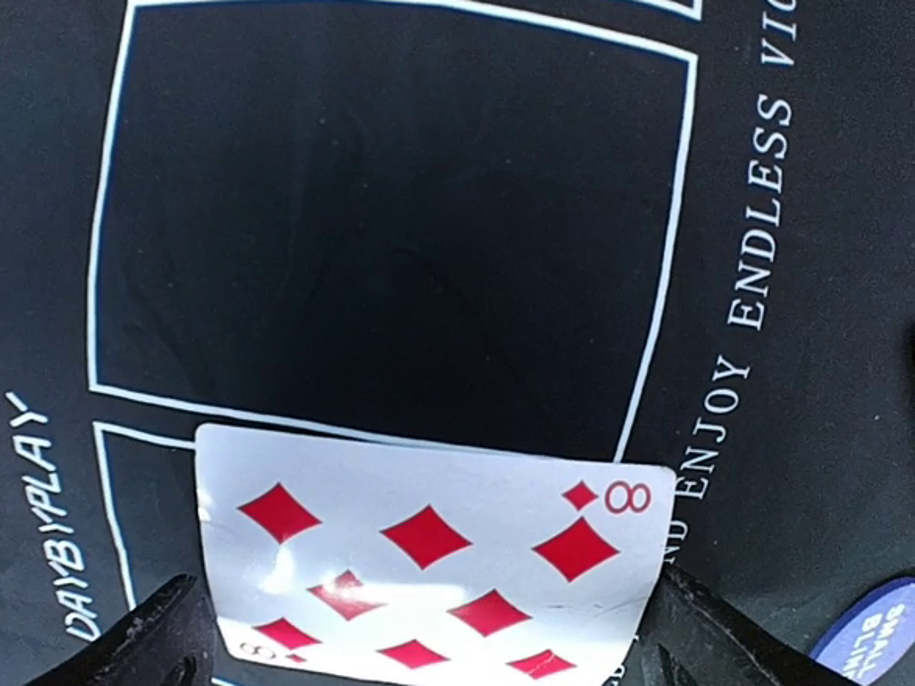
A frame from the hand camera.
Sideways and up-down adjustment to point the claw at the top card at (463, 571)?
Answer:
Needs 0.6 centimetres right and 1.4 centimetres up to point at the top card at (463, 571).
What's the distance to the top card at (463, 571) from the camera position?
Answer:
8.6 centimetres from the camera.
